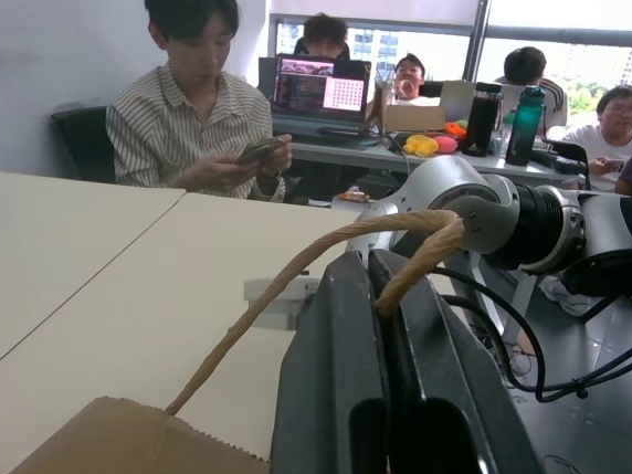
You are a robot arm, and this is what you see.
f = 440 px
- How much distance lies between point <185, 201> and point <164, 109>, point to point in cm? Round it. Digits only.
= 28
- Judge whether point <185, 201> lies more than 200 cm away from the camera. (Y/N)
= N
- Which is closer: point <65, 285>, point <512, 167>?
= point <65, 285>
